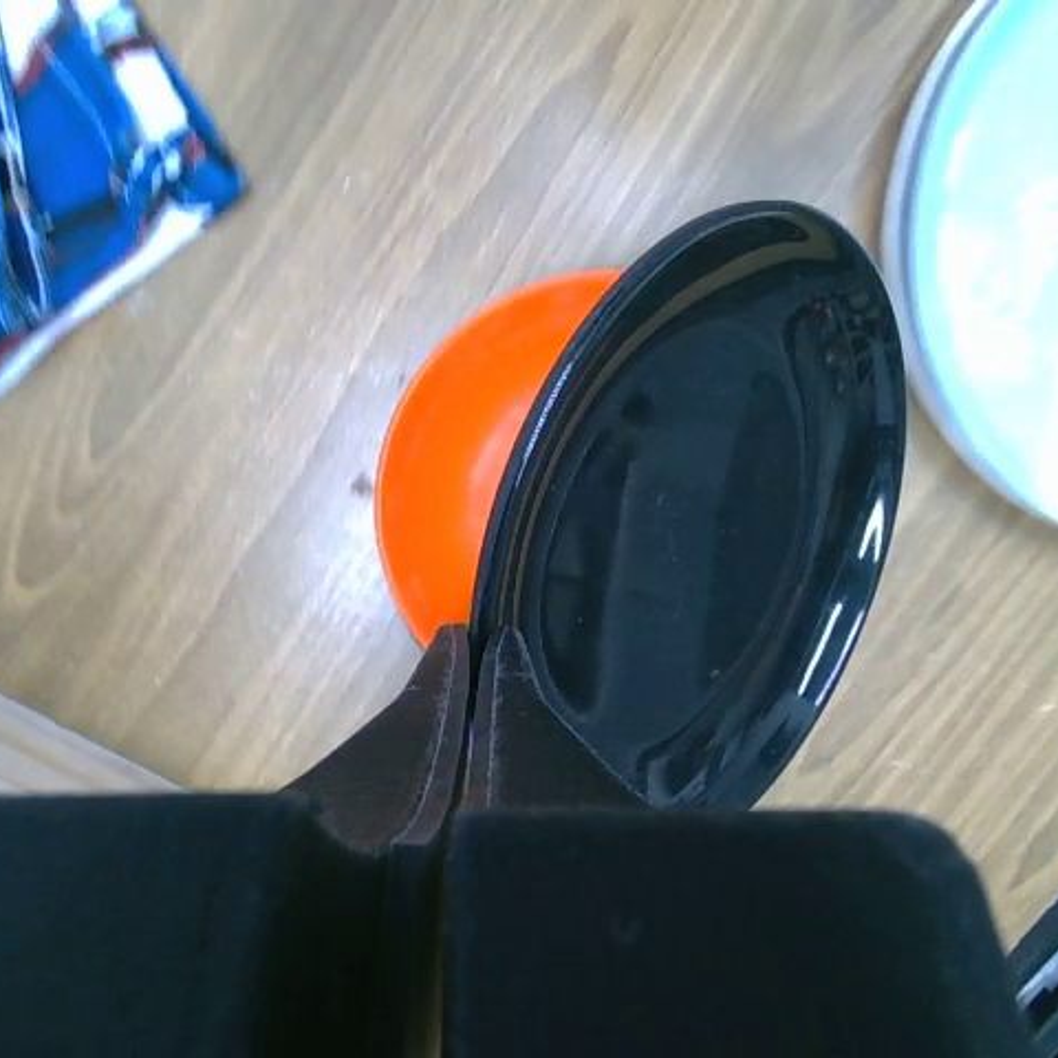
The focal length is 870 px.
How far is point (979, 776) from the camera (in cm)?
31.9
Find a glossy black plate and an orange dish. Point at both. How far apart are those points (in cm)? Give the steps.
Glossy black plate: at (715, 508), depth ≈ 19.4 cm
Orange dish: at (450, 488), depth ≈ 29.4 cm
Gap across the image ≈ 6.8 cm
Depth gap = 29.4 - 19.4 = 10.0 cm
Total distance = √(gap across the image² + depth gap²) = √(6.8² + 10.0²) = 12.1 cm
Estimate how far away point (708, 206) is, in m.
0.288
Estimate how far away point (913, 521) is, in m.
0.303
